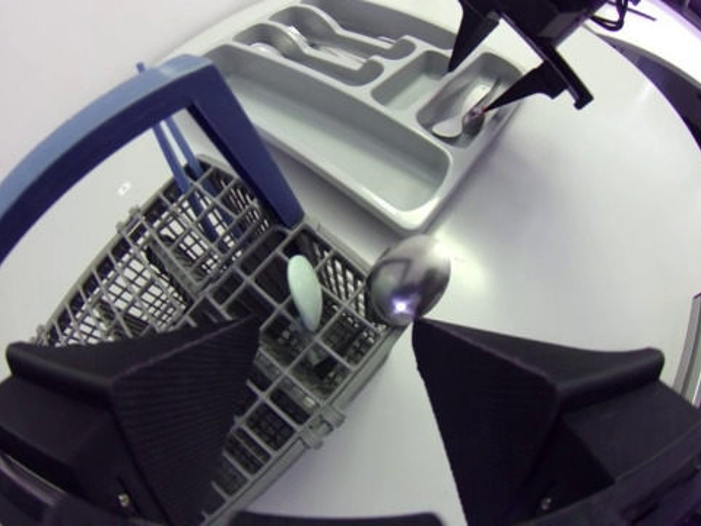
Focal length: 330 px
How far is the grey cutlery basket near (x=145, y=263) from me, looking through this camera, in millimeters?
~141 millimetres
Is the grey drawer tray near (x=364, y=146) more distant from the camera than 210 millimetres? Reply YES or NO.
YES
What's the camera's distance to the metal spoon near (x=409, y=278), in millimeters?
~109 millimetres
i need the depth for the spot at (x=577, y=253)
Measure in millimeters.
~253 millimetres
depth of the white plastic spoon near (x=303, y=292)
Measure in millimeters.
~103 millimetres
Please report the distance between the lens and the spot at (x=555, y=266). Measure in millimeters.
~250 millimetres
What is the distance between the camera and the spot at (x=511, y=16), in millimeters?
~198 millimetres
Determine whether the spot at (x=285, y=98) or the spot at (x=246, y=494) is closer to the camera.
the spot at (x=246, y=494)
